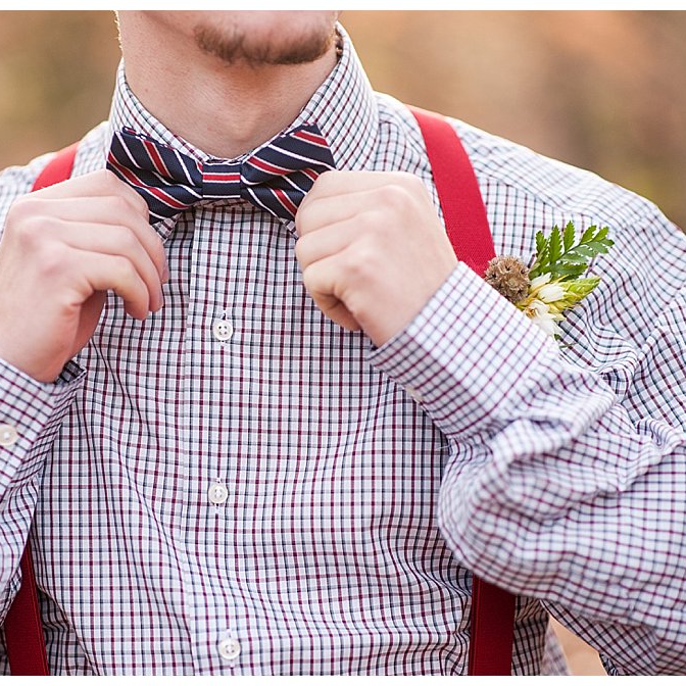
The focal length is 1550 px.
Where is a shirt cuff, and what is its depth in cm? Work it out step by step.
Pixel: (467, 354)
Endpoints: (397, 381), (536, 326)
Size in the image = sqrt((536 - 397)^2 + (381 - 326)^2) = 149 px
Actual size: about 7.4 cm
Distance = focal length * actual size / size in the image = 1550 * 7.4 / 149 = 77.0 cm
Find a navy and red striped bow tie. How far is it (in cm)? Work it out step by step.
Pixel: (223, 179)
Endpoints: (112, 170), (333, 166)
Size in the image = sqrt((333 - 112)^2 + (170 - 166)^2) = 221 px
Actual size: about 11.7 cm
Distance = focal length * actual size / size in the image = 1550 * 11.7 / 221 = 82.1 cm
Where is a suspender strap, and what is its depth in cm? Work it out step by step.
Pixel: (475, 254)
Endpoints: (438, 115), (495, 675)
Size in the image = sqrt((495 - 438)^2 + (675 - 115)^2) = 563 px
Actual size: about 30.7 cm
Distance = focal length * actual size / size in the image = 1550 * 30.7 / 563 = 84.5 cm
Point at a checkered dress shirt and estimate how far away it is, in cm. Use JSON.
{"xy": [283, 452], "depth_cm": 84.7}
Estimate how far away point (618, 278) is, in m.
0.861
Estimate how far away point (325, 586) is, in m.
0.836
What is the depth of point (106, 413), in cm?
86.0
